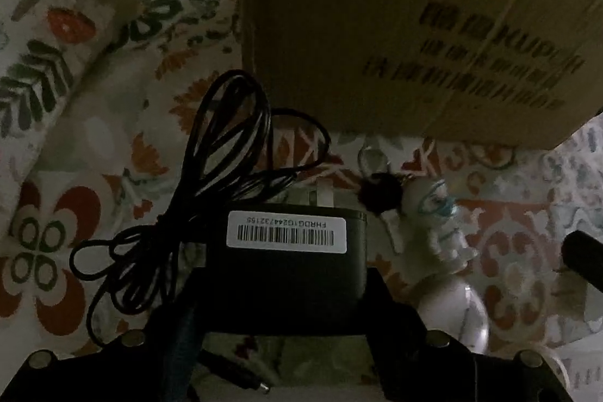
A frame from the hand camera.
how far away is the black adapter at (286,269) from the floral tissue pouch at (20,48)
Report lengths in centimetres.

18.8

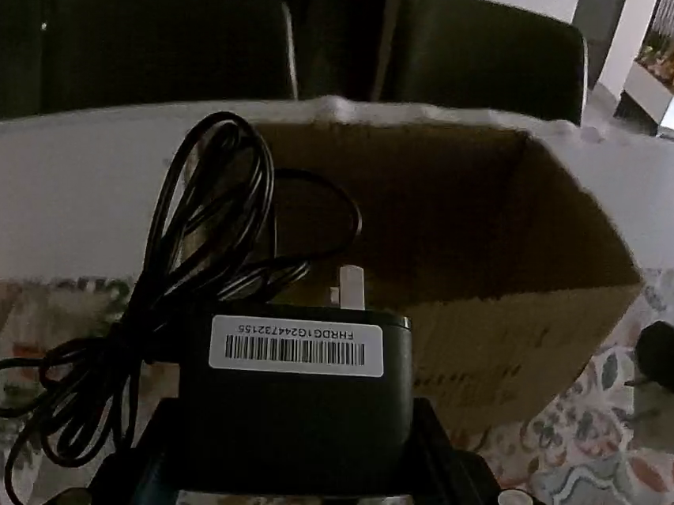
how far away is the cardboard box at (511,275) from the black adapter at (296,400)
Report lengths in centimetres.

29.1

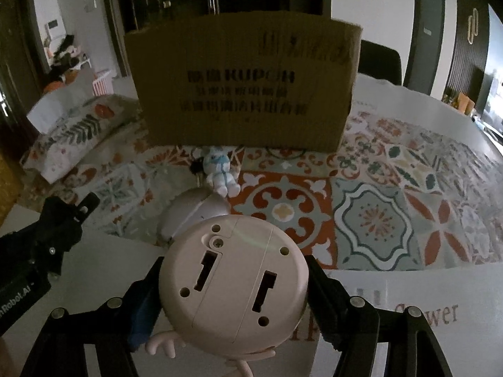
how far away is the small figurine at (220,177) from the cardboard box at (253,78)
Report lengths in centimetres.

9.9

